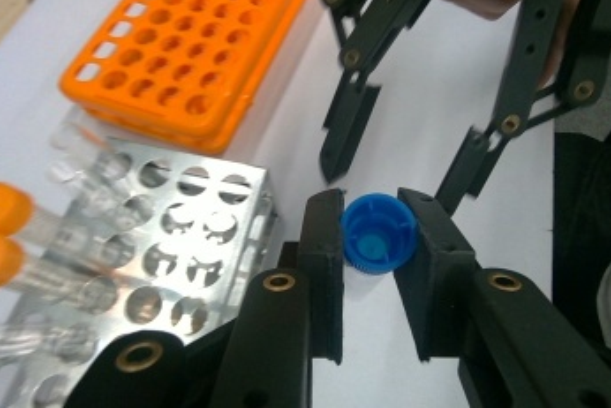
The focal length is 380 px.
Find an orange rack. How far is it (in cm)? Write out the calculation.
Pixel: (166, 73)
Edges: (117, 6), (261, 81)
Apparent size = sqrt((261 - 117)^2 + (81 - 6)^2) = 162 px
Actual size ≈ 12.8 cm
Depth = focal length * actual size / apparent size = 380 * 12.8 / 162 = 30.0 cm
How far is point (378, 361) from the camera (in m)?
0.249
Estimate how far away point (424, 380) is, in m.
0.245
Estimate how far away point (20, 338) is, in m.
0.169
